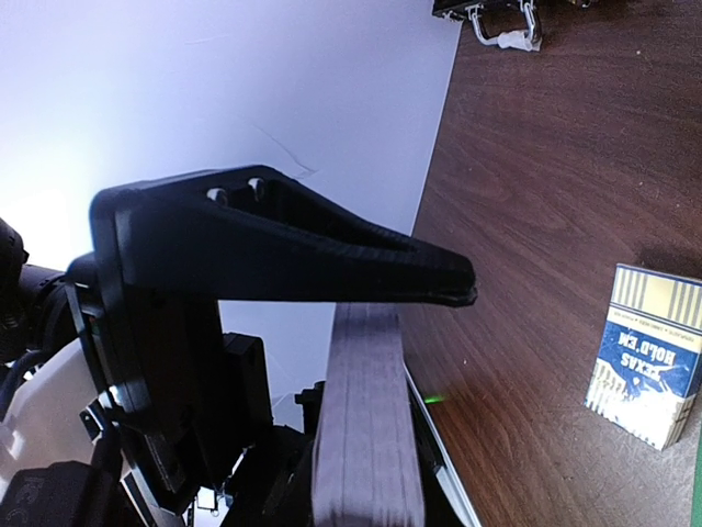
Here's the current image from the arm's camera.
the spot at column 147, row 190 compared to the spot at column 307, row 53, nearer:
The spot at column 147, row 190.
closer to viewer the spot at column 171, row 222 vs the spot at column 598, row 217:
The spot at column 171, row 222.
the spot at column 598, row 217 ↔ the spot at column 147, row 190 distance:
26 centimetres.
viewer distance to the spot at column 214, row 261:
7 centimetres.
measured distance the spot at column 307, row 53 to the spot at column 207, row 296:
44 centimetres.
